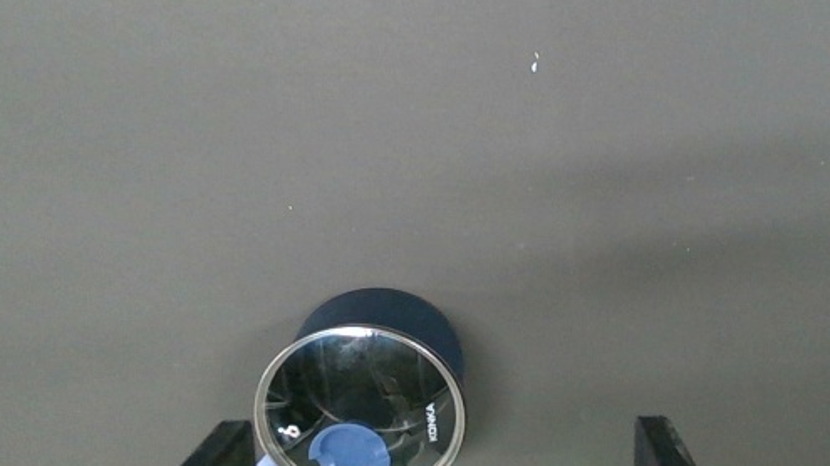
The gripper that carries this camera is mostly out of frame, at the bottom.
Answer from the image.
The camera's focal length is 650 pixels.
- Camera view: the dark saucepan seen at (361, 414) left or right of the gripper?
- Left
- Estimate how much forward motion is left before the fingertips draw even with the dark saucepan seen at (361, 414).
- Approx. 354mm
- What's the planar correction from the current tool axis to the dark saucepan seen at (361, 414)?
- 94mm left, 132mm down
